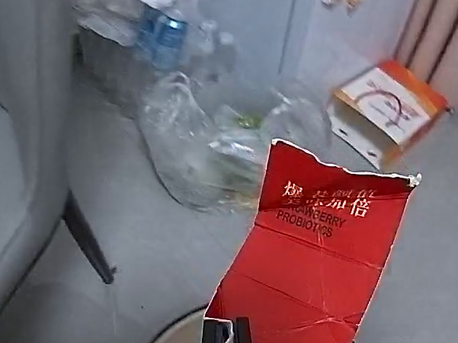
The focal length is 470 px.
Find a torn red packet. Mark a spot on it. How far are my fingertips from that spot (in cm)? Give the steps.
Where the fingertips would meet: pixel (219, 336), depth ≈ 13.1 cm
Torn red packet: pixel (303, 274), depth ≈ 13.8 cm
Forward = object depth − fingertip depth = 13.8 − 13.1 = 0.7 cm
Right of the fingertips ≈ 2.5 cm
Down from the fingertips ≈ -1.7 cm
Straight-line distance = √(forward² + right² + down²) = √(0.7² + 2.5² + (-1.7)²) = 3.1 cm
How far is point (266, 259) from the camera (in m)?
0.142
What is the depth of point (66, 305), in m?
0.862
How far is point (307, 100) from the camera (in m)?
0.797
